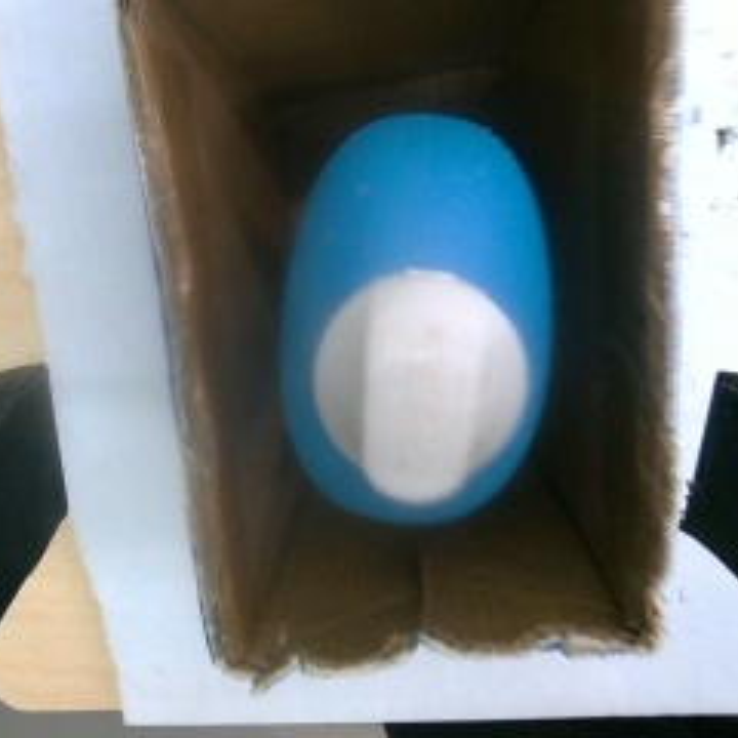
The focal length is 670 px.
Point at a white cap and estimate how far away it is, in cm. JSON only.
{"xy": [419, 404], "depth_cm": 9.5}
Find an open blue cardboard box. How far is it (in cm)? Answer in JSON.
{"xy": [186, 382], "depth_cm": 13.8}
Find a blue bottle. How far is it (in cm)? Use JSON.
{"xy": [416, 232], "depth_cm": 11.1}
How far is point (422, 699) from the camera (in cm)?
32.3
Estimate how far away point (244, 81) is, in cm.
21.4
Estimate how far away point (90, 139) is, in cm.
29.7
